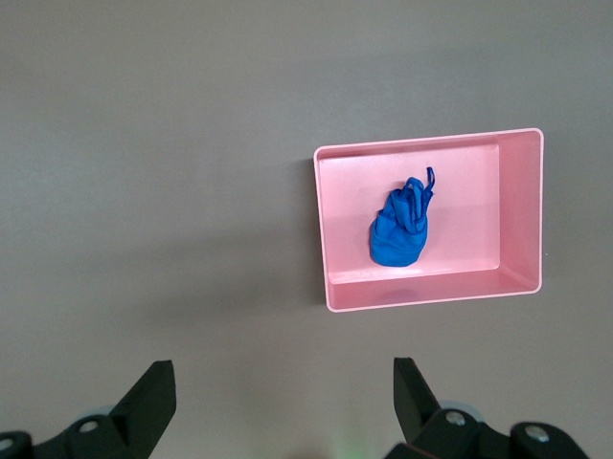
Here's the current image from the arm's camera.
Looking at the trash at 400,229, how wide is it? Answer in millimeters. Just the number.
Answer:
77
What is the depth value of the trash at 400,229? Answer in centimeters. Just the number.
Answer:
60.3
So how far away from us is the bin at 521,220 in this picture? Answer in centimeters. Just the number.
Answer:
57.4
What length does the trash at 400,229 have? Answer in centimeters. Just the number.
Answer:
14.1
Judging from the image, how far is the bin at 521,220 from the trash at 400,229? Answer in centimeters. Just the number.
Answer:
18.5
